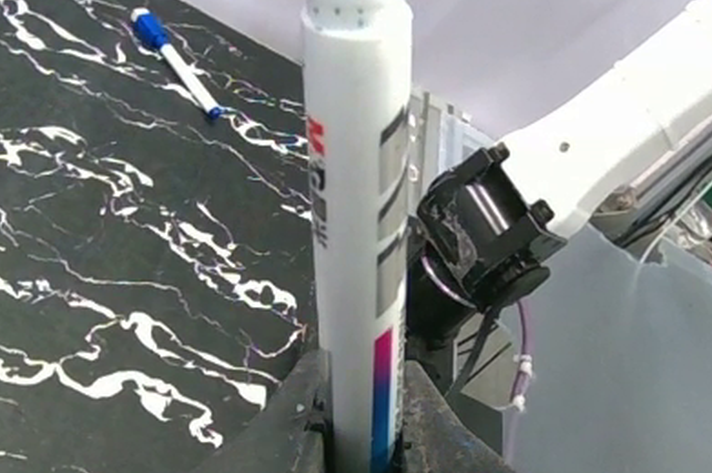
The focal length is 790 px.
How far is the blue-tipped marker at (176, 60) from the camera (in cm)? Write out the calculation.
Physical span ≈ 10.6 cm
Endpoints: (134, 13), (223, 114)
Apparent span = sqrt((223 - 134)^2 + (114 - 13)^2) = 135 px
Distance from the camera = focal length * physical span / apparent span = 790 * 10.6 / 135 = 62.0 cm
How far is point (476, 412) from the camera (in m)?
0.563
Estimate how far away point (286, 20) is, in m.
0.717
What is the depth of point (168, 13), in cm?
64.9
